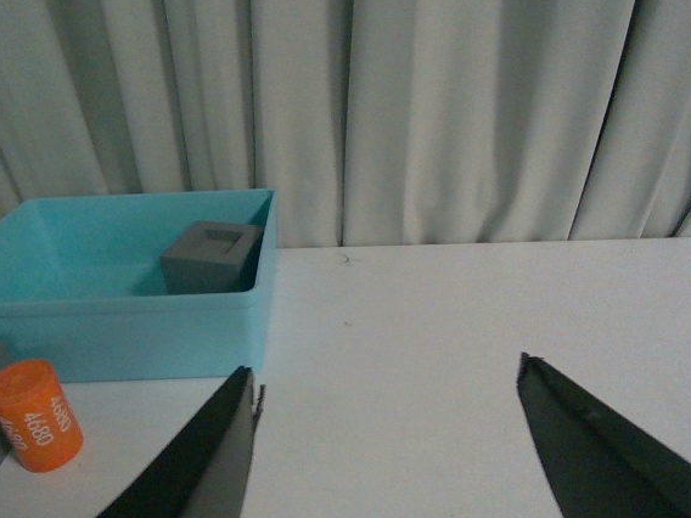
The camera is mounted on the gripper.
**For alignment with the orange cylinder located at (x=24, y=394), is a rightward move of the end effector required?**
No

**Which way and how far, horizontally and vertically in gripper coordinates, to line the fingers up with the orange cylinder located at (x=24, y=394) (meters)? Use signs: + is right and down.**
[-0.229, 0.189]

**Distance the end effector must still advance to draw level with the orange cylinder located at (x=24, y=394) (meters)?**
0.179

